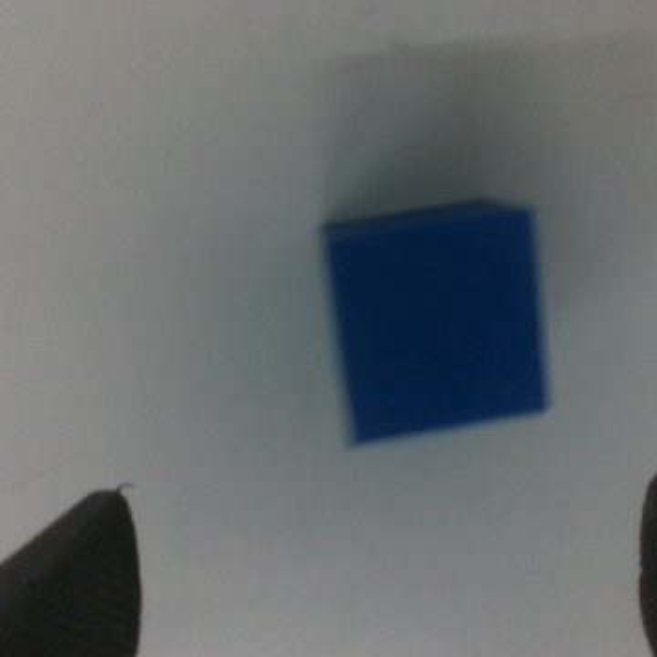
how should u move the fingers to reach the blue cube located at x=431, y=267 (side, height, depth)

Right: 1 cm; up: 1 cm; forward: 9 cm.

